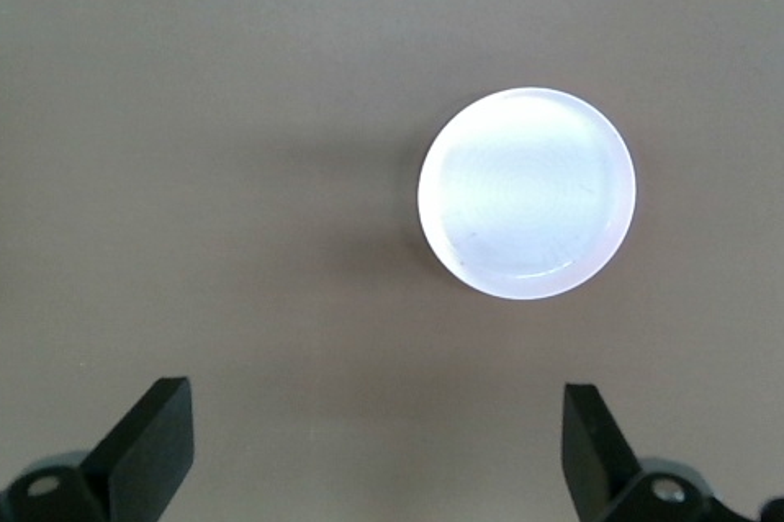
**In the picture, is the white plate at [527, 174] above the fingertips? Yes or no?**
Yes.

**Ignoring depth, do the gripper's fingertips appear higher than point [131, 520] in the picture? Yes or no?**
Yes.

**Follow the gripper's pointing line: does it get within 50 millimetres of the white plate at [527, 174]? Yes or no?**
No.

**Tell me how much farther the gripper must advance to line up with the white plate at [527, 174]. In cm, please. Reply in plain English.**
Depth-wise, along the approach, the white plate at [527, 174] lies in front of the fingers by 38.9 centimetres.

